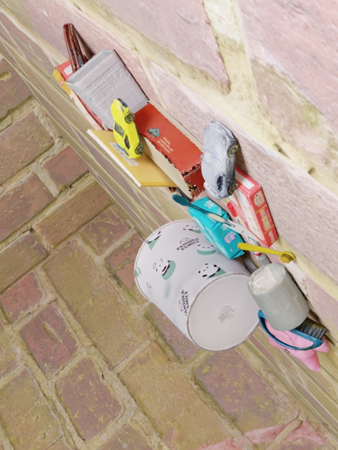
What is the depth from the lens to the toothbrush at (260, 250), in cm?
101.4
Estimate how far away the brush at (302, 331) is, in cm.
114.0
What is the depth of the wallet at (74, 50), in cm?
107.9
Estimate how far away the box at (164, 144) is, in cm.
96.6
